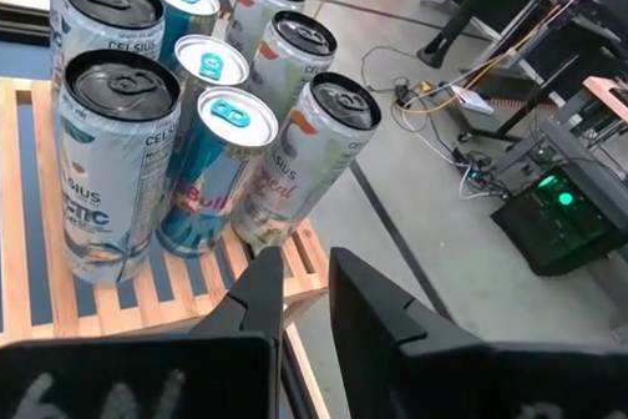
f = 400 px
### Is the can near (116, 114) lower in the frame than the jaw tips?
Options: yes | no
no

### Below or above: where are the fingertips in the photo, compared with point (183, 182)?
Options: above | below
below

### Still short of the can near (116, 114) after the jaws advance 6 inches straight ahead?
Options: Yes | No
No

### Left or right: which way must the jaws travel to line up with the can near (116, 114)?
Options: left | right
left

